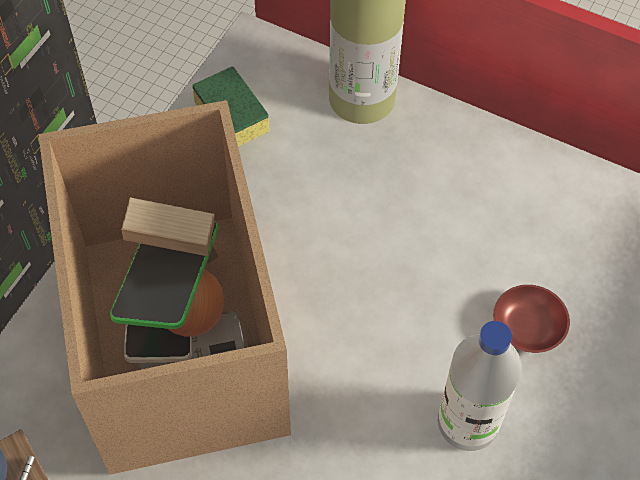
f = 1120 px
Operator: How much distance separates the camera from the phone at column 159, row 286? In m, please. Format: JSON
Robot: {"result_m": 1.15}
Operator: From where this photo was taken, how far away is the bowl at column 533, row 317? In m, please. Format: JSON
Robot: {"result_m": 1.30}
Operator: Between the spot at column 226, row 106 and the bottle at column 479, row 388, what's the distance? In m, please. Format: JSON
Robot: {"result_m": 0.40}
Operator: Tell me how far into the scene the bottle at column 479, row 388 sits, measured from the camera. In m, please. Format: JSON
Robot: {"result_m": 1.09}
